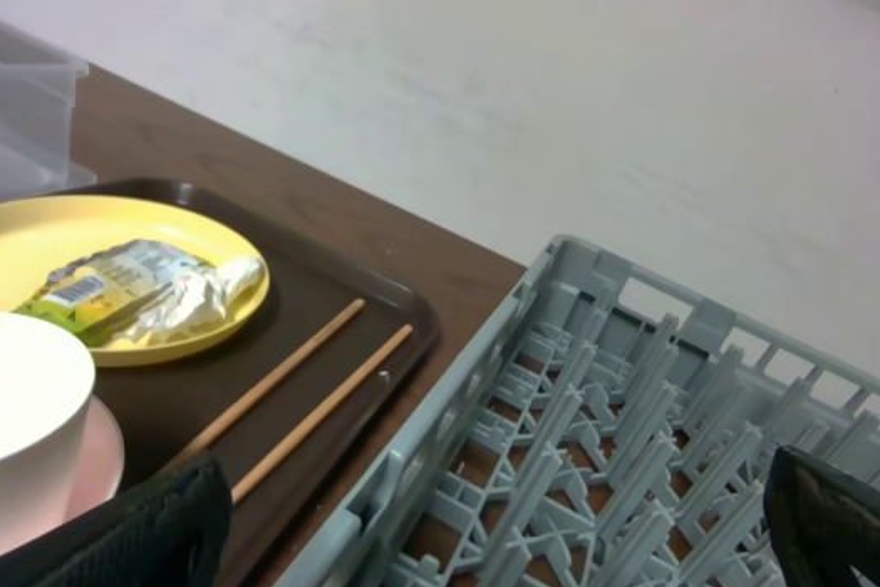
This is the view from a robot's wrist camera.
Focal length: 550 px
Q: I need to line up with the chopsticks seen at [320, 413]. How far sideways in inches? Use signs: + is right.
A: -3.9
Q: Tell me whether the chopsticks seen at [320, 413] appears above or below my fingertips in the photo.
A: above
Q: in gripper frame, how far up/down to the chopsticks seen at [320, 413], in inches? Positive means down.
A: 4.9
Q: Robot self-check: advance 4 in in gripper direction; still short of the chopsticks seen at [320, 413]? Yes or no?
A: yes
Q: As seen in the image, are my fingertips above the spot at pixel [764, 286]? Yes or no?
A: no
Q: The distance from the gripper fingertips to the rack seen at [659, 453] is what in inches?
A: 9.1
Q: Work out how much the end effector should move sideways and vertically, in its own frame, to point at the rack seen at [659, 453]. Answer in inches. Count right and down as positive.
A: [3.7, 5.1]
